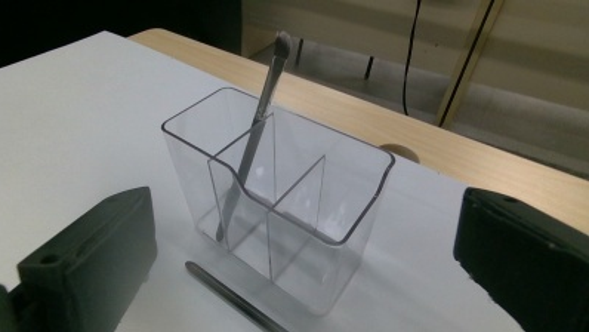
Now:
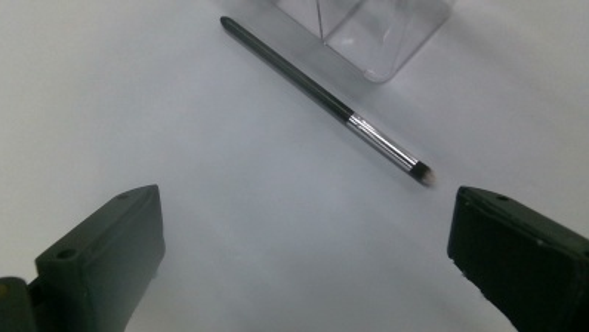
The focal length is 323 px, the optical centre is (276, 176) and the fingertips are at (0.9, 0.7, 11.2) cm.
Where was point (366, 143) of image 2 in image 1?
out of view
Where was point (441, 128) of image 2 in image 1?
out of view
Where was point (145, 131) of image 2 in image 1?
out of view
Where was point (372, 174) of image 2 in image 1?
out of view
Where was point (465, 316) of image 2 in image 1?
out of view
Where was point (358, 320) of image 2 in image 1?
out of view
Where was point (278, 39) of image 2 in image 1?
[235, 280]
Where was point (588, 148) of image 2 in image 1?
out of view
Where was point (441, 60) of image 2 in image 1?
[363, 295]
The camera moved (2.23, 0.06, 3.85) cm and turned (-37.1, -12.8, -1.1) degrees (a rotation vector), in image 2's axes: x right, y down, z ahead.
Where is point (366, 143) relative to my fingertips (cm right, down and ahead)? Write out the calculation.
Match in image 1: out of view, so can't triangulate
Depth ≈ 17.1 cm
Right of the camera = (x − centre x) × depth ÷ focal length = (366 − 276) × 17.1 ÷ 323 = 4.8 cm
Down from the camera = (y − centre y) × depth ÷ focal length = (143 − 176) × 17.1 ÷ 323 = -1.7 cm
From the fingertips = (right, down, depth) − fingertips = (4.8, -1.7, 17.1) − (0.9, 0.7, 11.2) = (3.9, -2.4, 5.9) cm
Between the fingers? no
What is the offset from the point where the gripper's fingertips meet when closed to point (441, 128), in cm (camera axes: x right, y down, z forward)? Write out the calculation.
Match in image 1: out of view, so can't triangulate
Depth ≈ 16.4 cm
Right of the camera = (x − centre x) × depth ÷ focal length = (441 − 276) × 16.4 ÷ 323 = 8.4 cm
Down from the camera = (y − centre y) × depth ÷ focal length = (128 − 176) × 16.4 ÷ 323 = -2.4 cm
From the fingertips = (right, down, depth) − fingertips = (8.4, -2.4, 16.4) − (0.9, 0.7, 11.2) = (7.5, -3.1, 5.2) cm
Between the fingers? no
